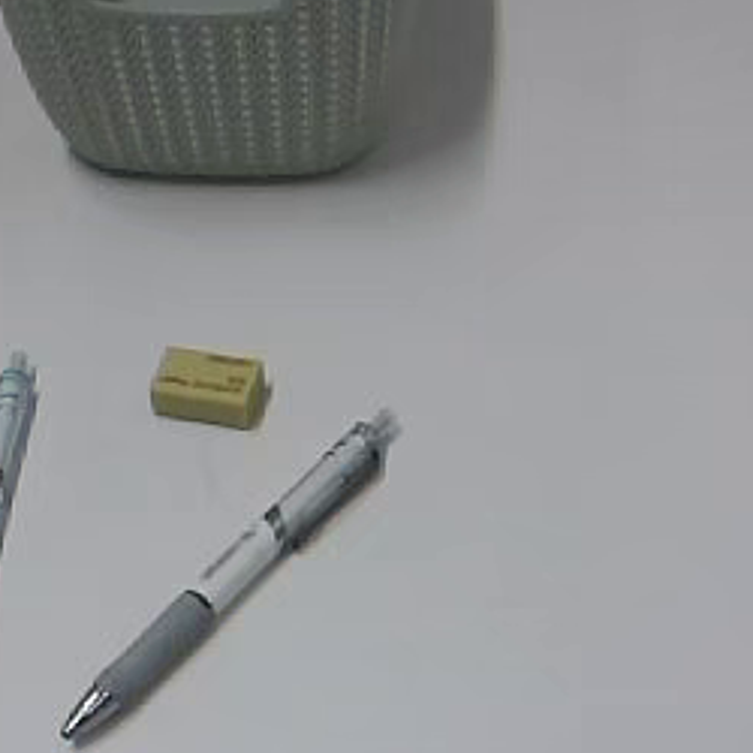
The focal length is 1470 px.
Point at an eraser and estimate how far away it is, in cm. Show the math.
Pixel: (212, 387)
Endpoints: (156, 378), (265, 397)
Apparent size = √((265 − 156)² + (397 − 378)²) = 111 px
True size ≈ 3.5 cm
Distance = focal length × true size / apparent size = 1470 × 3.5 / 111 = 46.4 cm
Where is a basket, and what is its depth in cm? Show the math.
Pixel: (224, 55)
Endpoints: (19, 55), (399, 55)
Apparent size = 399 − 19 = 380 px
True size ≈ 13.0 cm
Distance = focal length × true size / apparent size = 1470 × 13.0 / 380 = 50.3 cm
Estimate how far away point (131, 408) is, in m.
0.47
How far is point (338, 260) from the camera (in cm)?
51.4
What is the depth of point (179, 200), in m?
0.54
